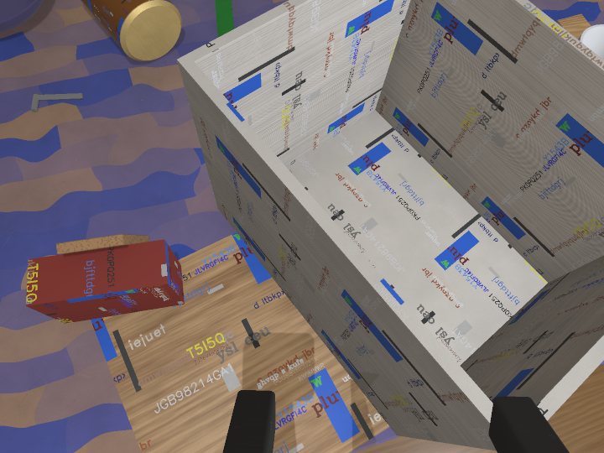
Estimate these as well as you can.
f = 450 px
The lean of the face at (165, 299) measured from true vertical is 0 degrees.
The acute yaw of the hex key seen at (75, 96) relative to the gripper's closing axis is 7 degrees.
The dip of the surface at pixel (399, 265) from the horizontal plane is 0 degrees.
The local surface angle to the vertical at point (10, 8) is 90 degrees.
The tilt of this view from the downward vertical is 23 degrees.
